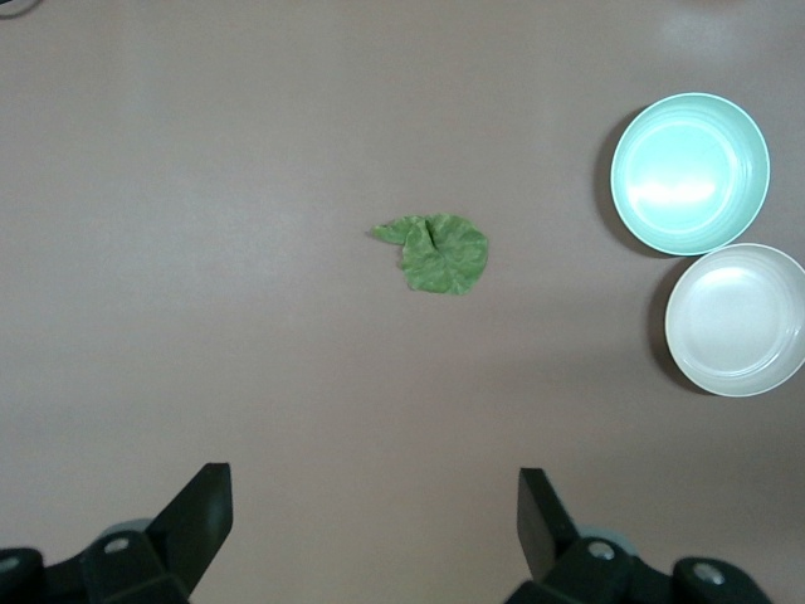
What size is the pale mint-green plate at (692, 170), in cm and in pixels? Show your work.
Physical size ~ 19.8 cm
Edges: (690, 93), (690, 254)
Size in pixels = 254 - 93 = 161 px
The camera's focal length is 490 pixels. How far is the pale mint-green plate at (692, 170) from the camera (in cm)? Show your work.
Distance = focal length * physical size / size in pixels = 490 * 19.8 / 161 = 60.3 cm
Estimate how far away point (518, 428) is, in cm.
65.6
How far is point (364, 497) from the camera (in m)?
0.665
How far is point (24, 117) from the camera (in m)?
0.618
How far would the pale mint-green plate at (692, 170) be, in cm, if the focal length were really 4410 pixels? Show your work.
Distance = focal length * physical size / size in pixels = 4410 * 19.8 / 161 = 542.3 cm
